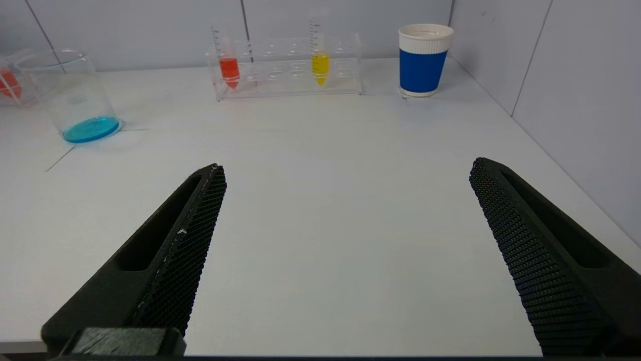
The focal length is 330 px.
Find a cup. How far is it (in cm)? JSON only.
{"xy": [423, 38], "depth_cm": 44.0}
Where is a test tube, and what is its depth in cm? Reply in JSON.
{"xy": [321, 69], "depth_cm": 50.7}
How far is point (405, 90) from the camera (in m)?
0.503
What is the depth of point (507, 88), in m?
0.445
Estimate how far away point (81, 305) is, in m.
0.068
